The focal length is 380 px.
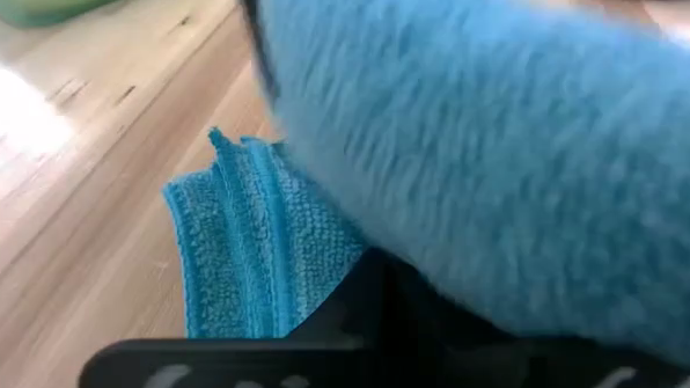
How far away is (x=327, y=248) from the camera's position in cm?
11.1

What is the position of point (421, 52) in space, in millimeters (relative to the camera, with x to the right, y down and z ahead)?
(14, -26, 70)

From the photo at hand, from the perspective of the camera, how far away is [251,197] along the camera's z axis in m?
0.122

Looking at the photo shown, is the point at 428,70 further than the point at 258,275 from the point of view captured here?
No

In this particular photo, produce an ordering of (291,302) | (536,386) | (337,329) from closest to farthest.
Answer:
(536,386) < (337,329) < (291,302)

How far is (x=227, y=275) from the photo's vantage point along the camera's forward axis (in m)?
0.113

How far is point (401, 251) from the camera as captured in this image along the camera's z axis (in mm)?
88

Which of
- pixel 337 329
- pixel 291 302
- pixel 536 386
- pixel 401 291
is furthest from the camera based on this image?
pixel 291 302

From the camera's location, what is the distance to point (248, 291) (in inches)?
4.32

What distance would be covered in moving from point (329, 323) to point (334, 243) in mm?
51

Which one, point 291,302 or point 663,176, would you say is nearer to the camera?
point 663,176

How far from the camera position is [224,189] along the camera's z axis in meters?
0.125

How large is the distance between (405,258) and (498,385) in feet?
0.152

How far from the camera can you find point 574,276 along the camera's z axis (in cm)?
5.7

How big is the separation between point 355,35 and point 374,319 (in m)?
0.056

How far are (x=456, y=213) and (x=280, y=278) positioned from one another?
5.9 cm

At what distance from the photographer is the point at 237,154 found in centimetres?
13.2

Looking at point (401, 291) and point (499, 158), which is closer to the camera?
point (499, 158)

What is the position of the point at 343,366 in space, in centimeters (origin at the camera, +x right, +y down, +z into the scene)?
(0.0, 1.6, 3.5)

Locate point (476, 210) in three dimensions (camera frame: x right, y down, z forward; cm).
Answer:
(2.3, 0.3, 6.6)

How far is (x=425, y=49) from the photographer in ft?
0.228
